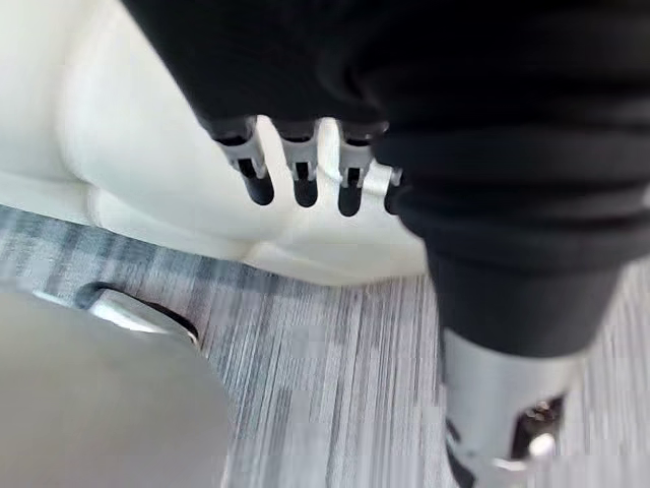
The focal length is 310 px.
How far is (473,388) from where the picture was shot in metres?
0.078

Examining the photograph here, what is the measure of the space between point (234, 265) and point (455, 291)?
2.035 ft

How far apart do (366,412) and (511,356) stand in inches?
27.83

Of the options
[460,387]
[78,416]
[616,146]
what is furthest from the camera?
[78,416]

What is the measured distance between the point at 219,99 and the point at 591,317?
111mm

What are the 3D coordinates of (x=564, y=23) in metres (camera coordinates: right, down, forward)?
(0.037, -0.037, 0.048)

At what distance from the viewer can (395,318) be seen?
2.522 feet

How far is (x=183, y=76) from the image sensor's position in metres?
0.086

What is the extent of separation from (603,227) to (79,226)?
27.73 inches

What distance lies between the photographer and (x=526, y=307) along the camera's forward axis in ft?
0.195

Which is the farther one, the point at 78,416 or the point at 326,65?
the point at 78,416

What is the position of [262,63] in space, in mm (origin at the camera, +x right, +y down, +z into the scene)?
(-18, -49, 78)

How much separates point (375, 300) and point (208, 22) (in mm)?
719

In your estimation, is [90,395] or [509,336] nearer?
[509,336]

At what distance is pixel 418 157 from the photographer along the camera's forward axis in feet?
0.245

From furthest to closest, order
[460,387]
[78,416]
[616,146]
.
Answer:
[78,416], [460,387], [616,146]

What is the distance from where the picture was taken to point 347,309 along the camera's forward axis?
2.370 feet

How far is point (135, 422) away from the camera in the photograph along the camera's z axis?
0.203 meters

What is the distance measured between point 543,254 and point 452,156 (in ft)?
0.096

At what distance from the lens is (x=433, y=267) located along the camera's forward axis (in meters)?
0.068

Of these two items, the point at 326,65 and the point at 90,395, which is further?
the point at 90,395

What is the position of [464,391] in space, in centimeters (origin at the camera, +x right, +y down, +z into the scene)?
(3.4, 3.6, 8.0)

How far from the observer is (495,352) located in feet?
0.226
